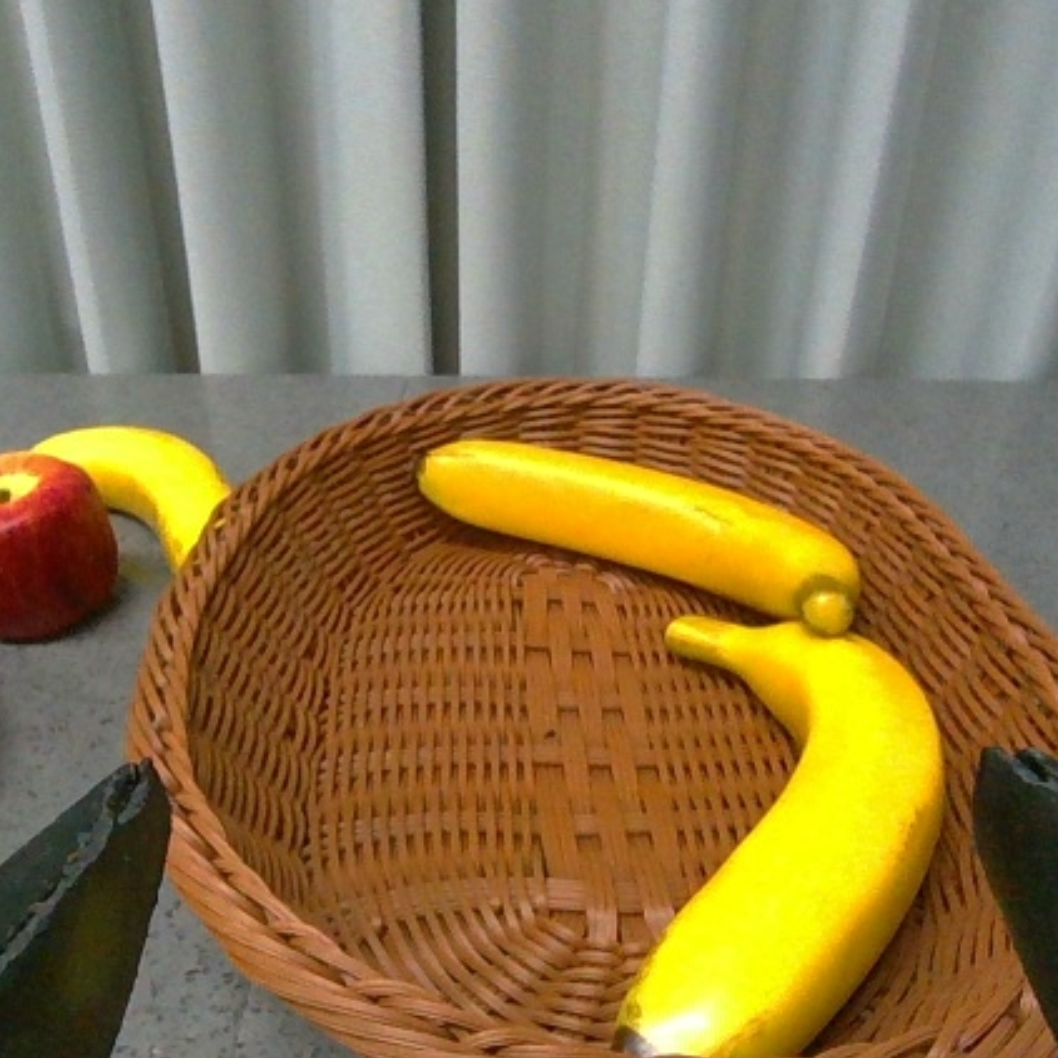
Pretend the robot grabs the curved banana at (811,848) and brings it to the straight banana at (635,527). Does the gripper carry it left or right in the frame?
left
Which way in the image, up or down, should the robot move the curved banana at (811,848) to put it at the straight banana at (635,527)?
up
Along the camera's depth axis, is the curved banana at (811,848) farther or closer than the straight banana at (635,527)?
closer
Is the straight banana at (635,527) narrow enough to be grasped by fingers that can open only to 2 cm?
No.
